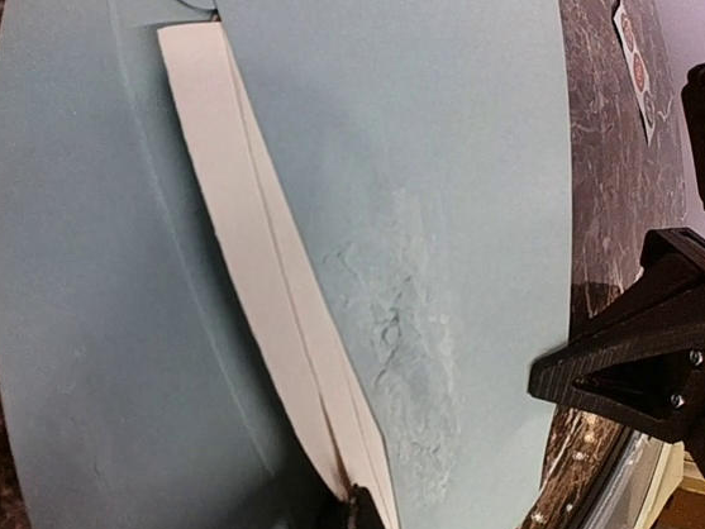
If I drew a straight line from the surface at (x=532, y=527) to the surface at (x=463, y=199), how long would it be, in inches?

7.1

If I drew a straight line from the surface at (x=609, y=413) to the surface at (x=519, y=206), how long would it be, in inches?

3.5

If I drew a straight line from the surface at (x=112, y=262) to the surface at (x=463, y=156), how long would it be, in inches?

3.5

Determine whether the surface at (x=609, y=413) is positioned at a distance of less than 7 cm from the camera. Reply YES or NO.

NO

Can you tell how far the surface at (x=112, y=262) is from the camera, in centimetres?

5.9

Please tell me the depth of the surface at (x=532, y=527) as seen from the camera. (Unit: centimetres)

18.3

